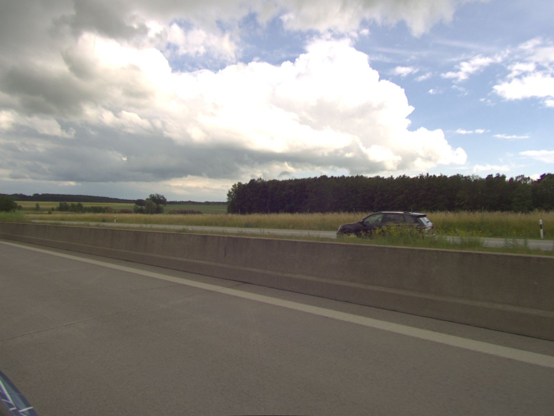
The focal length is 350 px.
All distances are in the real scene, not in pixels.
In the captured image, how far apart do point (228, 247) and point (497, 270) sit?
197 inches

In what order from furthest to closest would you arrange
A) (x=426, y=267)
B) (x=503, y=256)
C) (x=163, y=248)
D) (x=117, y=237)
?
(x=117, y=237) > (x=163, y=248) > (x=426, y=267) > (x=503, y=256)

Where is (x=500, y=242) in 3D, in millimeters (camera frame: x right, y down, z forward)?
(3776, 568, 5894)

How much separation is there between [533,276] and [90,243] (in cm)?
1263

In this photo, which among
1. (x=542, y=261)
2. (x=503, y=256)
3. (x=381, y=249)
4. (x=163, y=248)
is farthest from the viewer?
(x=163, y=248)

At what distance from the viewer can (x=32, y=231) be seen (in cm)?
1666

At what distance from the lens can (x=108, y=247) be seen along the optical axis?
11.2m

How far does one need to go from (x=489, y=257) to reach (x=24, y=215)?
99.4 ft

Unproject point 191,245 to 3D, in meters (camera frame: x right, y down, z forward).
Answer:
(-2.10, 0.88, 8.41)

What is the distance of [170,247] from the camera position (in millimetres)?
8981

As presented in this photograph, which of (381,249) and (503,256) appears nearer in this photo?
(503,256)

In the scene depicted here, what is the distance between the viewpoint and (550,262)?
4024 millimetres

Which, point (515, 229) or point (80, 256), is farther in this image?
point (80, 256)

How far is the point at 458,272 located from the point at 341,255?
68.6 inches

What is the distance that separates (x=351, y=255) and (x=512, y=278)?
2146mm

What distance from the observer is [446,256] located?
15.4 ft

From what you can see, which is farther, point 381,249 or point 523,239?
point 523,239

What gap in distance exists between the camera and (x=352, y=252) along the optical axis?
18.5 ft

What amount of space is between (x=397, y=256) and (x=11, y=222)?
24.0m

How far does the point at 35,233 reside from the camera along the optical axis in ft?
53.7

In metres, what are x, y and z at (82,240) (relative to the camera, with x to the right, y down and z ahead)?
(-7.18, 1.16, 12.65)

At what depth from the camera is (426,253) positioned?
194 inches

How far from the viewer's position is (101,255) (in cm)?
1144
